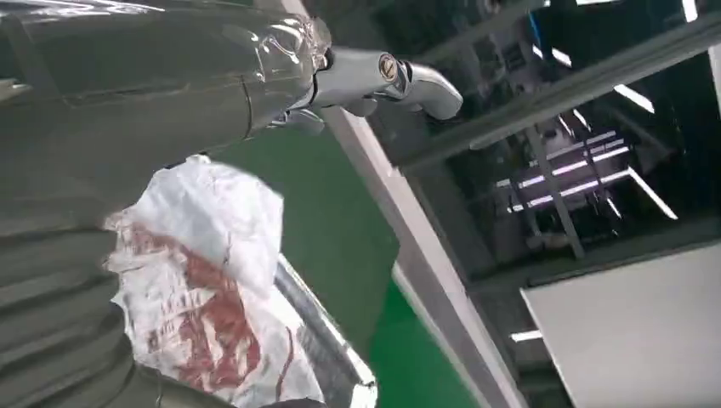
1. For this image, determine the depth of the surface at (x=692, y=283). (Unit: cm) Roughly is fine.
About 244 cm.
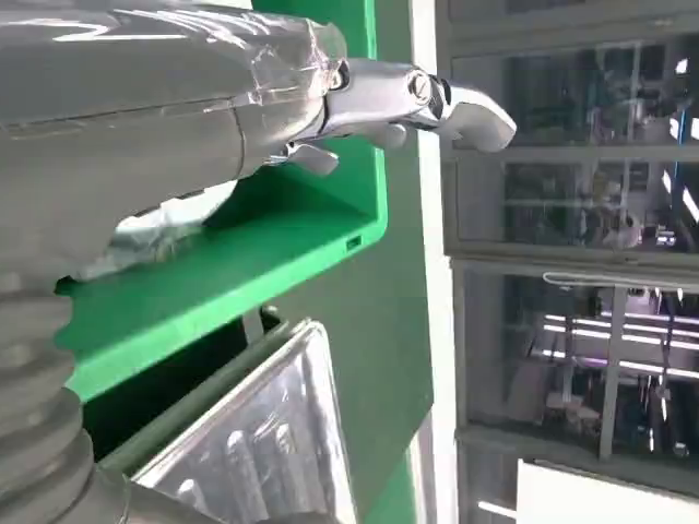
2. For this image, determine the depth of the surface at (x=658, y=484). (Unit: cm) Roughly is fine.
About 246 cm.
